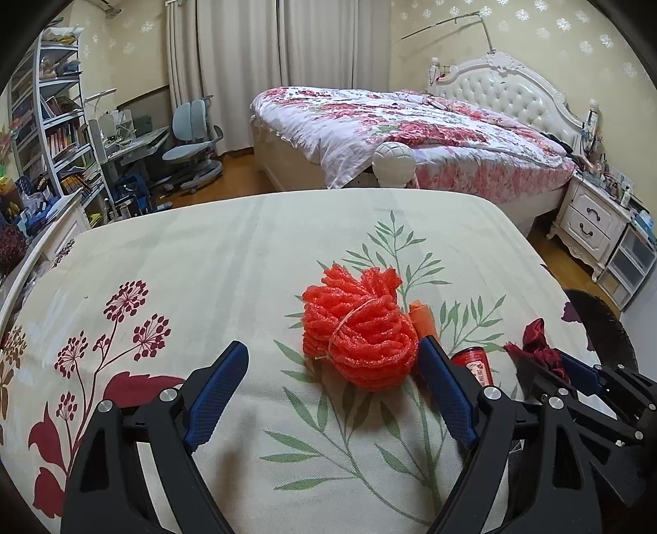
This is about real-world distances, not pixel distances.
distance from the spot at <334, 284> to the spot at <496, 337> - 0.125 meters
the spot at <424, 75> z distance from camera - 2.115 meters
camera depth of the spot at <315, 192> - 0.304 meters
the spot at <234, 424> depth (from camera) - 0.115 meters
est. distance the spot at <377, 426> to the spot at <234, 424> - 0.079 meters
the spot at <334, 284> camera range - 0.143 meters
more remote of the spot at <496, 337> and the spot at <377, 426> - The spot at <496, 337>
